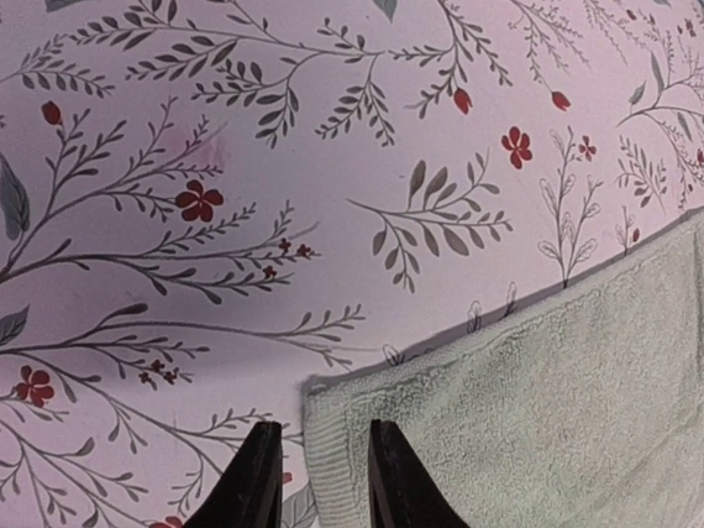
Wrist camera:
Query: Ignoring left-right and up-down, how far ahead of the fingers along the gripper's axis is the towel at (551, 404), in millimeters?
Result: 48
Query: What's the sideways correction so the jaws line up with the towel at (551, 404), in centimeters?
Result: right 10.3
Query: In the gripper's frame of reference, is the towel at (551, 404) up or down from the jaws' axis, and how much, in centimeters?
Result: down 5.5
